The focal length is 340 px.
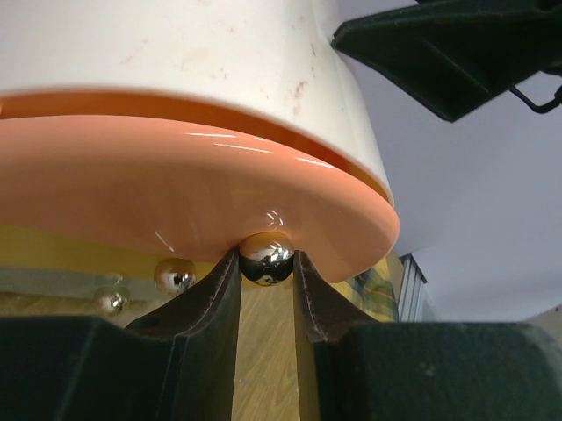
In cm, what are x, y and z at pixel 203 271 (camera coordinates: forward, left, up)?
(18.4, 4.3, -3.0)

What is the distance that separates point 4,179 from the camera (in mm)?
94

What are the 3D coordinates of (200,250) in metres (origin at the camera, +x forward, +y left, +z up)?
(0.149, 0.036, -0.015)

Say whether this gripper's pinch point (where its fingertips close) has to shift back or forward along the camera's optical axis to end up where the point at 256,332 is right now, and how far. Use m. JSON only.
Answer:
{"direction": "forward", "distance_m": 0.250}

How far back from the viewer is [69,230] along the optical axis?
0.124 metres

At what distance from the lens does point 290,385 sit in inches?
16.17

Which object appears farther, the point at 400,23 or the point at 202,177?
the point at 400,23

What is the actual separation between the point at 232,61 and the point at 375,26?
75 millimetres

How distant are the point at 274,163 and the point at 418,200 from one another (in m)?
0.719

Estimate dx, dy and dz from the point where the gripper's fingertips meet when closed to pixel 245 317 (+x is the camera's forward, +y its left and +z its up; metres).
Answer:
(0.243, 0.037, -0.099)

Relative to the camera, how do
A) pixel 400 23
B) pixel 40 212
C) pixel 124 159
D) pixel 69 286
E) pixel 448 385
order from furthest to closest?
pixel 69 286 → pixel 400 23 → pixel 40 212 → pixel 124 159 → pixel 448 385

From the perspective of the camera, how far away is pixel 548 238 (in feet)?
2.266

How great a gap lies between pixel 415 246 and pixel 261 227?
2.495 ft

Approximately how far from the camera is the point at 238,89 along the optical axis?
0.098 meters

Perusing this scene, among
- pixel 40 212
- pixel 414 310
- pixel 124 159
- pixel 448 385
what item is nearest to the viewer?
pixel 448 385

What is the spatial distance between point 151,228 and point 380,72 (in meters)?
0.126

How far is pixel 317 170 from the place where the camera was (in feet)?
0.358

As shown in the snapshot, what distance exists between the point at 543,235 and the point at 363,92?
1.529 feet

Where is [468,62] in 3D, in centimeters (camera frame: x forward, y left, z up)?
(15.6, -8.5, 7.0)

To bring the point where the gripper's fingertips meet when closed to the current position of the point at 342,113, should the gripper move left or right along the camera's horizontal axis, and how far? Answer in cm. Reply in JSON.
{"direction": "right", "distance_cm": 2.9}

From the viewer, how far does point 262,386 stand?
0.379 metres

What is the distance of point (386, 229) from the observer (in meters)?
0.142

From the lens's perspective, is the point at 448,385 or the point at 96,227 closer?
the point at 448,385

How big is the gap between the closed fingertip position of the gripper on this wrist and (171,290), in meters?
0.060

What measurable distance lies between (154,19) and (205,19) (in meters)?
0.015

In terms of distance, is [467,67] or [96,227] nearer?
[96,227]

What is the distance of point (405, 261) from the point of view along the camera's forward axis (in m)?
0.834
